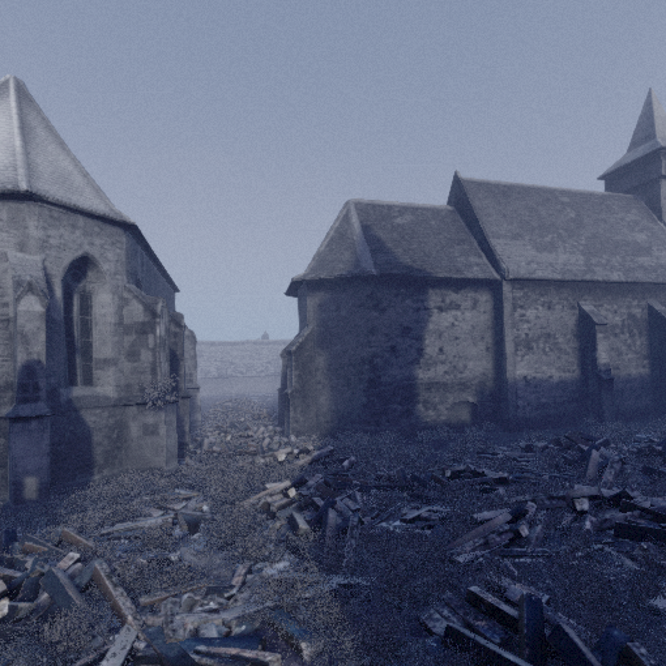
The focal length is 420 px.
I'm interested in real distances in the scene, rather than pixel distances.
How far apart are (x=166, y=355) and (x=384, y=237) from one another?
1141cm

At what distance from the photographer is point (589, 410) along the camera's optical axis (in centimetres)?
1869

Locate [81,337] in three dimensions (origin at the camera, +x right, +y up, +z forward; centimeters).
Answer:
(-698, -16, 1209)

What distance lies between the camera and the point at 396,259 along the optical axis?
18.6 m

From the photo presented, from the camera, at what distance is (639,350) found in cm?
2006

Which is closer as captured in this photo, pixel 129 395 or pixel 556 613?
pixel 556 613

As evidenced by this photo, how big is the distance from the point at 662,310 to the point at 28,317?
25382 millimetres

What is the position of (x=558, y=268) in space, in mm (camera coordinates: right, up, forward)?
(10766, 3044, 19519)

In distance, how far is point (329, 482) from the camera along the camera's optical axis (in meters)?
9.47

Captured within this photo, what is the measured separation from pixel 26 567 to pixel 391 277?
15159 mm

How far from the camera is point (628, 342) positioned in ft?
65.5

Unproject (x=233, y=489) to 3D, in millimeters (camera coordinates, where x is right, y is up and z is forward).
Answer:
(-2361, -3749, 9940)

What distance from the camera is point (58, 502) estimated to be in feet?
29.5

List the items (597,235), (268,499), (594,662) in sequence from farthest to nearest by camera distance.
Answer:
1. (597,235)
2. (268,499)
3. (594,662)

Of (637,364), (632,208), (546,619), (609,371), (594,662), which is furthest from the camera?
(632,208)

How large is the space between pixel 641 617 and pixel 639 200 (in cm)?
2881

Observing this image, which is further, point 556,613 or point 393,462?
point 393,462

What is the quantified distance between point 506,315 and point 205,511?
15072mm

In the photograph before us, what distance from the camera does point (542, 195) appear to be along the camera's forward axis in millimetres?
23570

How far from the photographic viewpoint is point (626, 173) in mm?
26237

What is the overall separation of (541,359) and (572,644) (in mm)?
17182

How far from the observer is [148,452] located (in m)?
12.1

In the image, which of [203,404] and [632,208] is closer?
[632,208]
